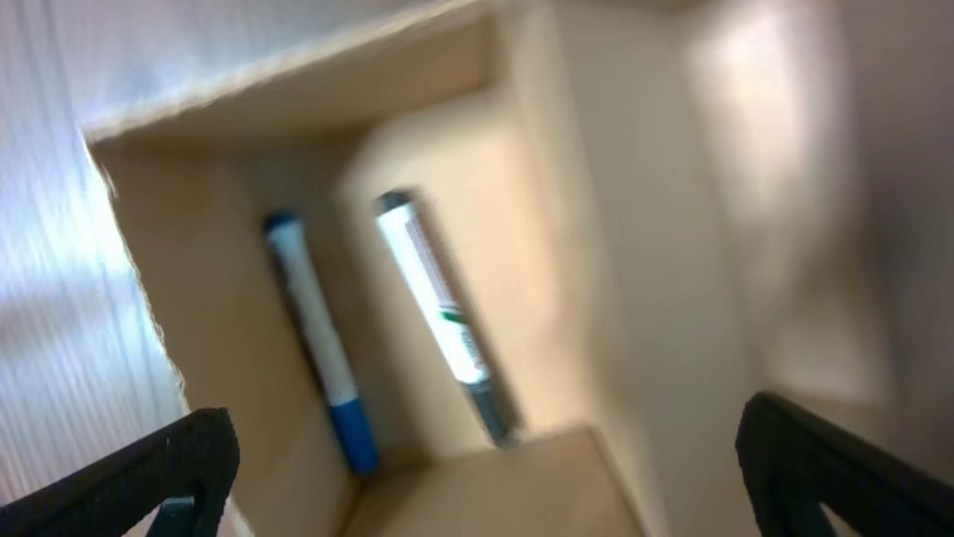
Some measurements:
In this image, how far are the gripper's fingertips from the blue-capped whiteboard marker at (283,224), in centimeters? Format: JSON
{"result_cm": 16.9}
